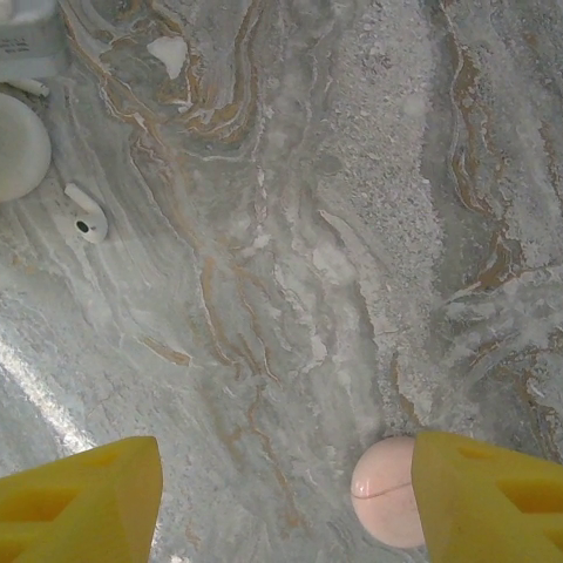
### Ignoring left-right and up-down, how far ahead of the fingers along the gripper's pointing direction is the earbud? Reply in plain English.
0.135 meters more.

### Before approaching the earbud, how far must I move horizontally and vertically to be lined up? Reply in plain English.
0.088 meters to the left and 0.008 meters up should do it.

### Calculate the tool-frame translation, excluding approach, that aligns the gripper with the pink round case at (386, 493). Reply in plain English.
The move is 0.047 meters to the right and 0.104 meters down.

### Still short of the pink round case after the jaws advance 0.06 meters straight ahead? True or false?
true

